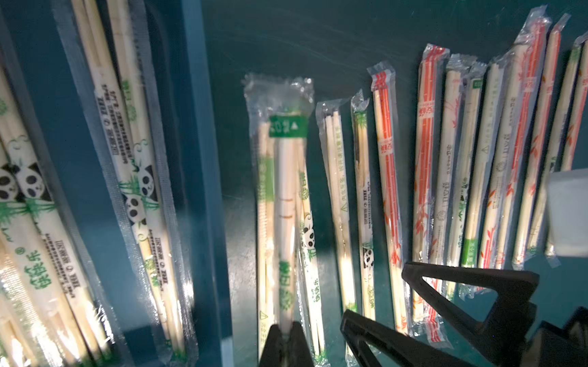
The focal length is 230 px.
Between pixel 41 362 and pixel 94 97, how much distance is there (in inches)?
5.65

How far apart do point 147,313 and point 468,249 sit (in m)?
0.296

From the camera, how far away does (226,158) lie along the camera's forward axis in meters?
0.145

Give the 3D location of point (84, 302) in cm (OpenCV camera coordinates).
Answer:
(-12.4, 6.6, 12.9)

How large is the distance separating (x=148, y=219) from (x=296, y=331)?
105 millimetres

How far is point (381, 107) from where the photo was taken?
17.3 centimetres

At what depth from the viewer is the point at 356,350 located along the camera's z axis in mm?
136

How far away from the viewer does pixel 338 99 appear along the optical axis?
0.534 ft

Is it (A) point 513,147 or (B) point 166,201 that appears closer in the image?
(B) point 166,201

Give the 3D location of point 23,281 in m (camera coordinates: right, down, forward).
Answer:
(-0.143, 0.048, 0.114)

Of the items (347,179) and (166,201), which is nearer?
(166,201)

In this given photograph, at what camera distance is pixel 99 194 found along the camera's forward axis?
0.124 meters

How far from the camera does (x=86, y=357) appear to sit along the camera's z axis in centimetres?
13.3

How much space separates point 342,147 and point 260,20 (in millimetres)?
92

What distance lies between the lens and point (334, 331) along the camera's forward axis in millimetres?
206

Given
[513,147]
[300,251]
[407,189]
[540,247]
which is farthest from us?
[540,247]

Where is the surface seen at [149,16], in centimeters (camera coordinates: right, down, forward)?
(-7.6, -8.1, 11.7)

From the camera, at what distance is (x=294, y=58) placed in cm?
14.7

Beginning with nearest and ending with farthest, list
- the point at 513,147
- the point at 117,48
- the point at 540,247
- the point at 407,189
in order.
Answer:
the point at 117,48 < the point at 407,189 < the point at 513,147 < the point at 540,247

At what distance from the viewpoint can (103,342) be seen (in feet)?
0.450

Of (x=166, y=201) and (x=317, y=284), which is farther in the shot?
(x=317, y=284)

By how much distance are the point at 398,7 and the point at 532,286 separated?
0.645ft

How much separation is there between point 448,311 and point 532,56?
22.7 centimetres
